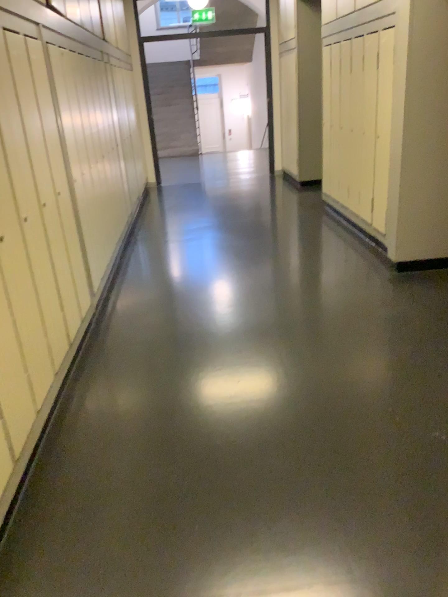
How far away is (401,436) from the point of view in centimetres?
216

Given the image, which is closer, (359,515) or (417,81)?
(359,515)

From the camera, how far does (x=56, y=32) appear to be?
10.1 feet

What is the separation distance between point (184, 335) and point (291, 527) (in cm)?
162

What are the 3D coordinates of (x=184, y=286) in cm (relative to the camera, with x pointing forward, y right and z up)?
(402, -31, 4)

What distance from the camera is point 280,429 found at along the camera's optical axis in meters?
2.27

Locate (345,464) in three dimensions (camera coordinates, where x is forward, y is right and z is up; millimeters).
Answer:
(2029, 499, -703)

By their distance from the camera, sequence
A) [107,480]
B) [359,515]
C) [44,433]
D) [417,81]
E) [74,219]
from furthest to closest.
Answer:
[417,81], [74,219], [44,433], [107,480], [359,515]

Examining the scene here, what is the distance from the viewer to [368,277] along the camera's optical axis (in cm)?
389

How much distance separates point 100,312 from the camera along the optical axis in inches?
142

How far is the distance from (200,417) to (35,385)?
774mm

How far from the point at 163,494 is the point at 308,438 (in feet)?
2.20

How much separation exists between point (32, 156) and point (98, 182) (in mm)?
1654

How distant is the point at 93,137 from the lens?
4.02 m

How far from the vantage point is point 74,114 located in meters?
3.42

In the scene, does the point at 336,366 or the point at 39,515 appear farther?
the point at 336,366

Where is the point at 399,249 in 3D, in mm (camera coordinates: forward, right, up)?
(3814, 1350, 326)

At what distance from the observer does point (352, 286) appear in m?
3.74

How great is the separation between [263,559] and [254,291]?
2354 millimetres

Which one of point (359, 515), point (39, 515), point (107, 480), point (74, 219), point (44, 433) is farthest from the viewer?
point (74, 219)

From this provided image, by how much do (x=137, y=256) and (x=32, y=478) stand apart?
115 inches

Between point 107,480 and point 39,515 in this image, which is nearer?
point 39,515

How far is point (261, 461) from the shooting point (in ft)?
6.83
